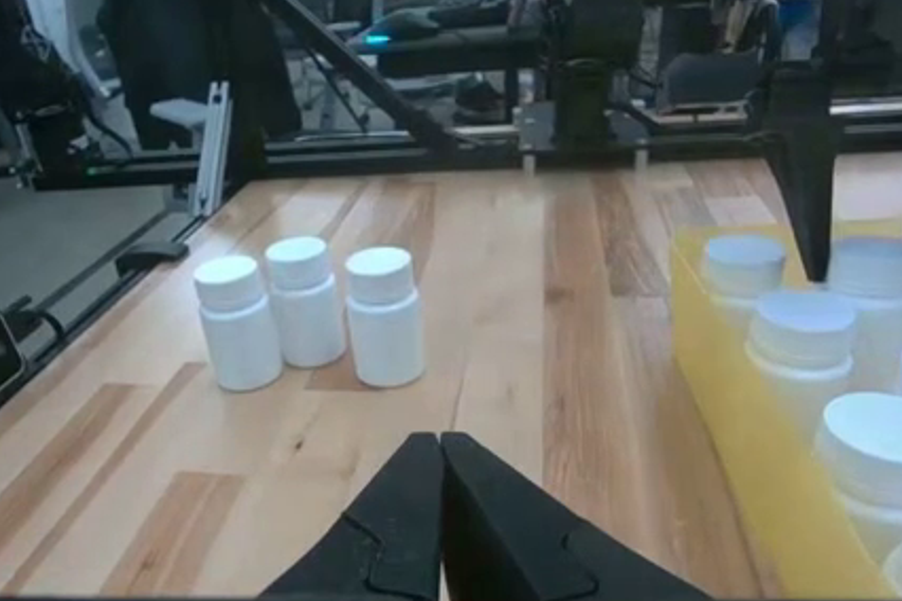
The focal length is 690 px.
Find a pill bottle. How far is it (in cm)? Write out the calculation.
Pixel: (308, 303)
Opposite edges: (292, 240), (320, 364)
Apparent size = √((320 - 292)² + (364 - 240)²) = 127 px
Actual size ≈ 7.5 cm
Distance = focal length × actual size / apparent size = 690 × 7.5 / 127 = 40.7 cm
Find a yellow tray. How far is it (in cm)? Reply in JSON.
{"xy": [797, 519], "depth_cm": 22.3}
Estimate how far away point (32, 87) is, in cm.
75.7
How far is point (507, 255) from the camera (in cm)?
52.8
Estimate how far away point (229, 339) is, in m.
0.381
